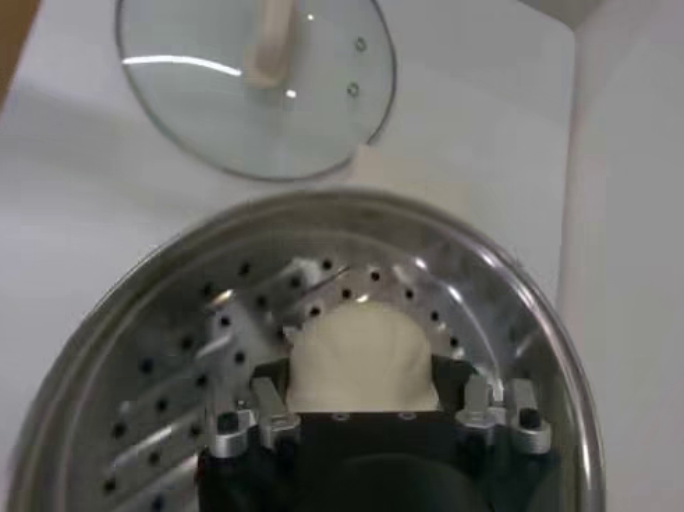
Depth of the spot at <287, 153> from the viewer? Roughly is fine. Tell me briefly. Approximately 18 inches.
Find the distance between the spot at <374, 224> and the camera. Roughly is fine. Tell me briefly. Approximately 11 inches.
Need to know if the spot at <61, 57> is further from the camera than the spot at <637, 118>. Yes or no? no
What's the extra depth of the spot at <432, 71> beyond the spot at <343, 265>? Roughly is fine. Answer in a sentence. That's about 9 inches.
